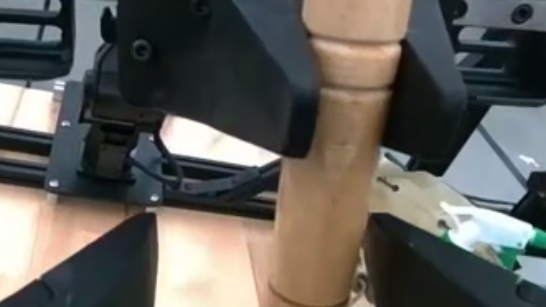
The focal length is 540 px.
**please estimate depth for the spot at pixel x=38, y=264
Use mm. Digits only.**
482

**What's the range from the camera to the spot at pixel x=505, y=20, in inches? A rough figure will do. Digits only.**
6

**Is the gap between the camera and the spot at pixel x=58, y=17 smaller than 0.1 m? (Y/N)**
N.

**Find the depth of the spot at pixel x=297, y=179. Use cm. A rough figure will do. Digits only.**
9

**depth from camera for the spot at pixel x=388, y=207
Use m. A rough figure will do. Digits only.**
0.58

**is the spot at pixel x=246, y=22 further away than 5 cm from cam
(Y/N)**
Y.

